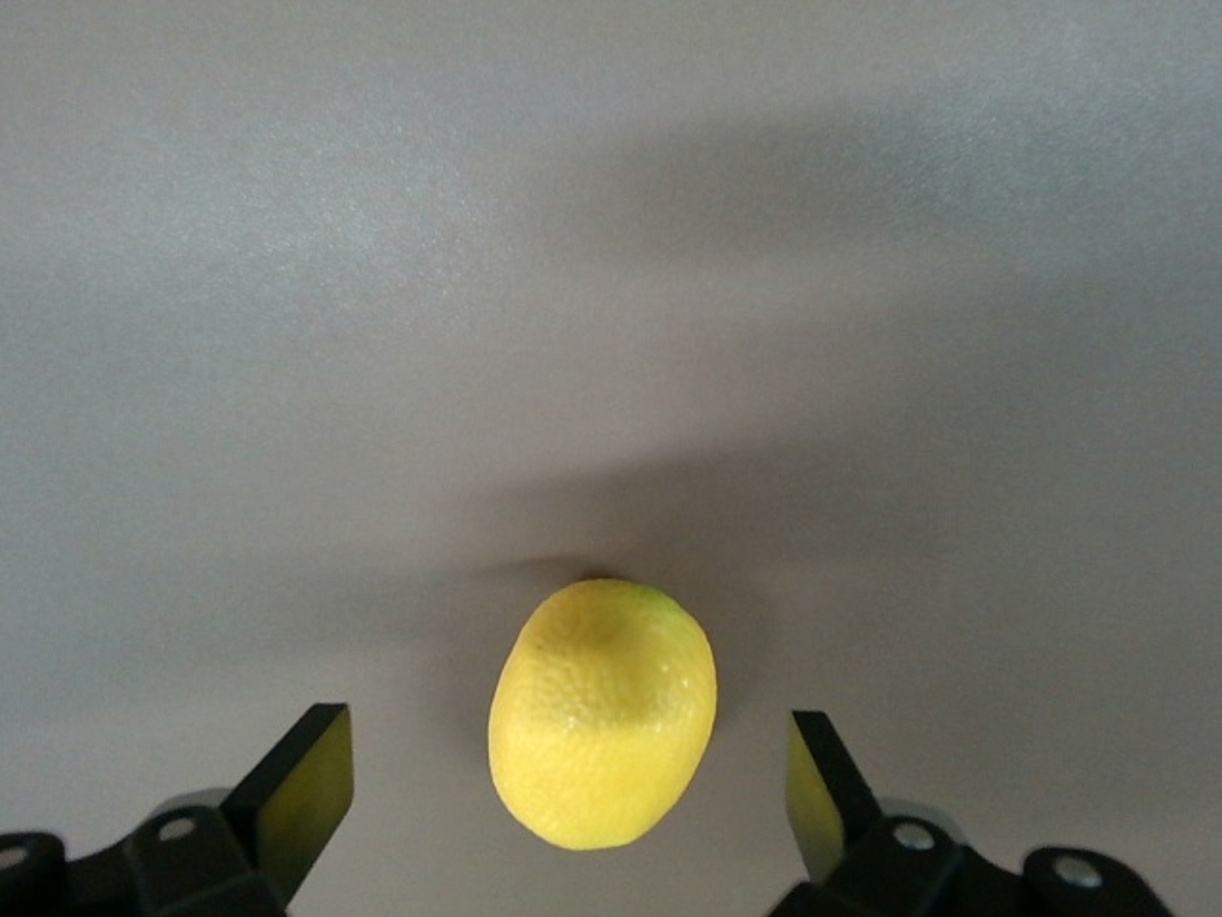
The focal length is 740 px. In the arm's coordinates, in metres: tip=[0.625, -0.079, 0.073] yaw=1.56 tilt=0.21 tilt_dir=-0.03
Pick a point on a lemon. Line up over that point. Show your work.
Lemon: pixel (604, 711)
Where the gripper would land: (576, 688)
Offset right in the image ≈ 0.007 m
Offset up in the image ≈ -0.005 m
Image right, in the arm's axes = (cos(yaw), sin(yaw)) = (cos(1.56), sin(1.56)) = (0.011, 1.000)
Image up, in the arm's axes = (-sin(yaw), cos(yaw)) = (-1.000, 0.011)
Move = offset right × image right + offset up × image up = 0.007 × (0.011, 1.000) + (-0.005) × (-1.000, 0.011) = (0.005, 0.007) m
New position = tip + move = (0.625, -0.079) + (0.005, 0.007) = (0.630, -0.072) m
Length of the move = √(0.005² + 0.007²) = 0.009 m
Lined up before moving (within 0.02 m)? 0.009 < 0.02, so yes
